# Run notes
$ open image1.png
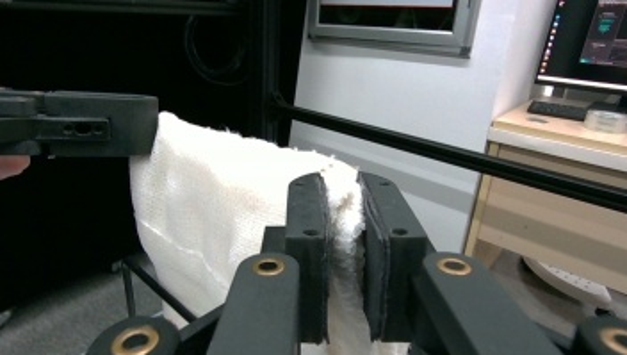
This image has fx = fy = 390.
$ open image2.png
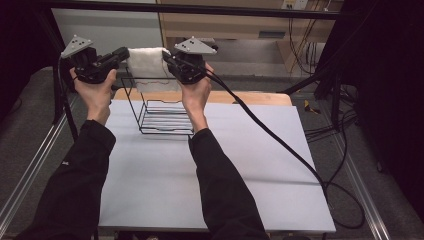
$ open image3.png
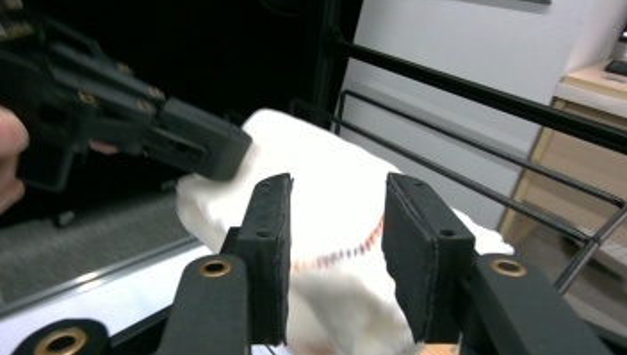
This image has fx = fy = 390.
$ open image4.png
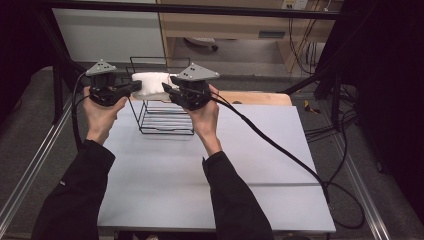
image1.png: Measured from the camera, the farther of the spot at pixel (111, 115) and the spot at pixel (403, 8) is the spot at pixel (403, 8).
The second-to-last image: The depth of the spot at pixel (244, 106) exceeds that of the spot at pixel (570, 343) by 1483 mm.
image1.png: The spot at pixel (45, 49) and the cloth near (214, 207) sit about 1157 mm from each other.
